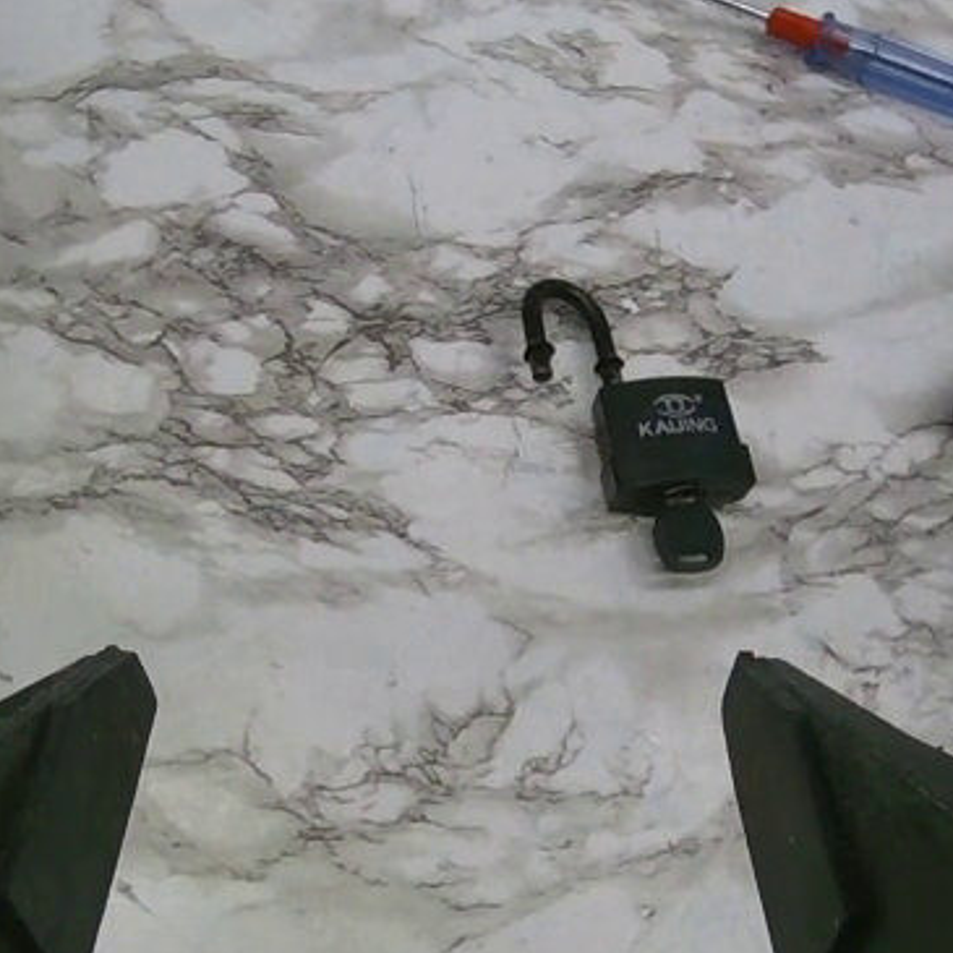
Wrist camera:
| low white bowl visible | no |
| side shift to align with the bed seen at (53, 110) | bed not visible |
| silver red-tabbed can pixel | no silver red-tabbed can visible |
